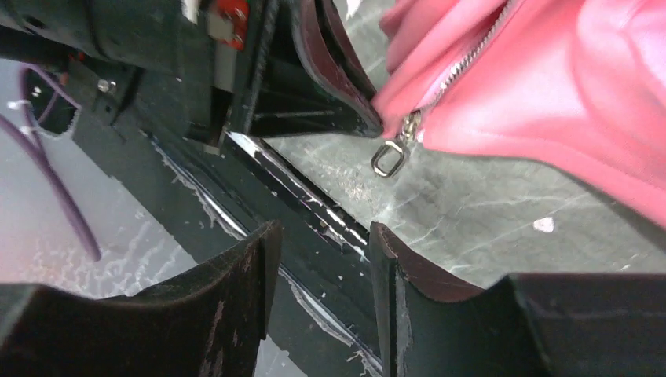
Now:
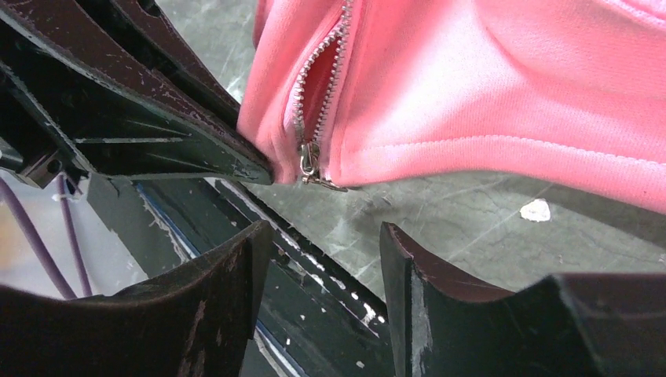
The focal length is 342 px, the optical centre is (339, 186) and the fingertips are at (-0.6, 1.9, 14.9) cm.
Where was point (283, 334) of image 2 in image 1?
[320, 289]
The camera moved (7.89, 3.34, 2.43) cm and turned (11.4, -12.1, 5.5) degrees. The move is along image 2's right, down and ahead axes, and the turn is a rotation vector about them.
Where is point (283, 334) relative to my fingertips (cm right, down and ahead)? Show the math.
In image 1: (320, 289)
Lens distortion: small
Without the rotation = (320, 289) rotated by (-11.4, 12.1, -5.5) degrees = (409, 369)
Parallax in x = 409 - 283 = 126 px
Pixels from centre = 409 - 339 = 70 px
Depth = (focal length × move right - pixels from centre × move ahead) / parallax = (342 × 7.89 - 70 × 2.43) / 126 = (2698.38 - 170.1) / 126 = 2528.28 / 126 = 20.1 cm
Right of the camera = (x - centre x) × depth / focal length = (283 - 339) × 20.1 / 342 = -3.3 cm
Down from the camera = (y - centre y) × depth / focal length = (334 - 186) × 20.1 / 342 = 8.7 cm
From the fingertips = (right, down, depth) - fingertips = (-3.3, 8.7, 20.1) - (-0.6, 1.9, 14.9) = (-2.7, 6.8, 5.2) cm
Would closing now pinch that exact spot? no
